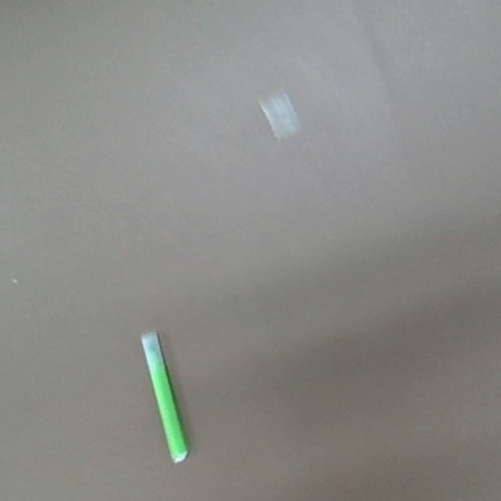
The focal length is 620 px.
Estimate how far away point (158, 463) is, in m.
0.634
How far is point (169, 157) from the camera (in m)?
0.559
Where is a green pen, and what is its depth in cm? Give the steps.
Position in the image: (165, 399)
Edges: (148, 331), (182, 461)
Apparent size = √((182 - 148)² + (461 - 331)²) = 134 px
True size ≈ 13.9 cm
Depth = focal length · true size / apparent size = 620 · 13.9 / 134 = 64.3 cm
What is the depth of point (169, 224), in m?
0.575
